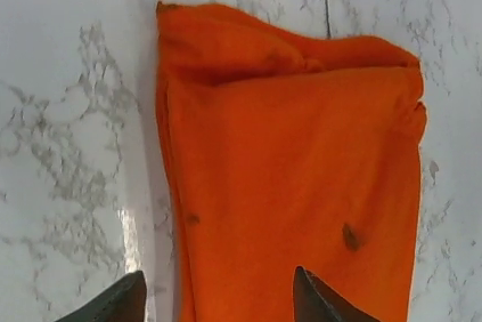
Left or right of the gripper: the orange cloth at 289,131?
right

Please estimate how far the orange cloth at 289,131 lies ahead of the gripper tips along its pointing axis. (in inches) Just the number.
4.6

